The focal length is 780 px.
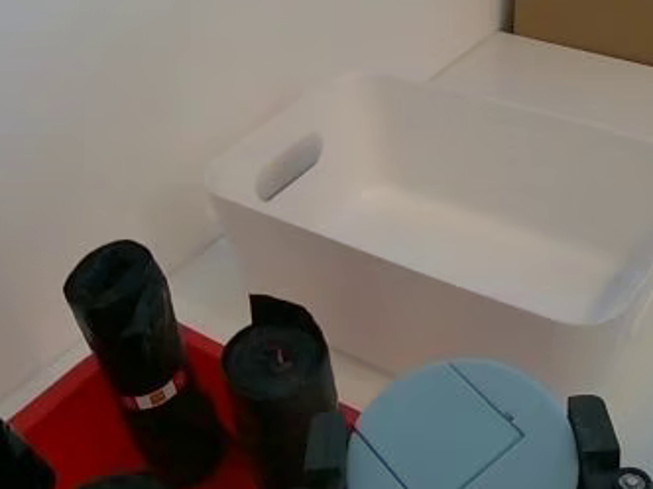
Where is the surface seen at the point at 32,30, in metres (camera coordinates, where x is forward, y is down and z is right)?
(0.479, -0.129, -0.174)

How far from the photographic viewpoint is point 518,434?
0.541ft

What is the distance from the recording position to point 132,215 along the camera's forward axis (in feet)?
1.942

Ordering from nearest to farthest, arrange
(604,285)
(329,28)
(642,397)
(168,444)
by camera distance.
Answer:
(168,444) → (642,397) → (604,285) → (329,28)

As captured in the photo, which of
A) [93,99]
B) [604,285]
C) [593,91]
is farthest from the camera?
[593,91]

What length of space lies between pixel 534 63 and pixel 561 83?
53mm

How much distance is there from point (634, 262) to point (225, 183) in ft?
1.008

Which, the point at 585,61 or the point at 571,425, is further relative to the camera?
the point at 585,61

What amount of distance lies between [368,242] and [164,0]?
0.245 m

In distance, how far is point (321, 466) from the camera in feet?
0.553

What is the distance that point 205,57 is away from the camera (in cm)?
59.0

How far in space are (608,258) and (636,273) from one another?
0.088 feet

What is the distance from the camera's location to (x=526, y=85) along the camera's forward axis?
826 millimetres

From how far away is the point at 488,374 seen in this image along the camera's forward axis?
0.175 meters

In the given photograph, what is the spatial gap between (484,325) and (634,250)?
0.655 ft

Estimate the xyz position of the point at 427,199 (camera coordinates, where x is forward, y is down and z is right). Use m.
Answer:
(0.660, -0.039, 0.088)

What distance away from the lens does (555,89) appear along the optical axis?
2.665 feet

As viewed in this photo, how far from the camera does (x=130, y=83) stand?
0.547 meters

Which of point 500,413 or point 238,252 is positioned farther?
point 238,252

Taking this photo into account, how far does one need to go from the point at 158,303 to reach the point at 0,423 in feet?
0.274

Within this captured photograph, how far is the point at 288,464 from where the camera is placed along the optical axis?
13.62 inches

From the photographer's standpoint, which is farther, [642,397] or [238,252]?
[238,252]

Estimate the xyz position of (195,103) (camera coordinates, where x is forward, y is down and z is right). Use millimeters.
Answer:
(600, -108, -98)
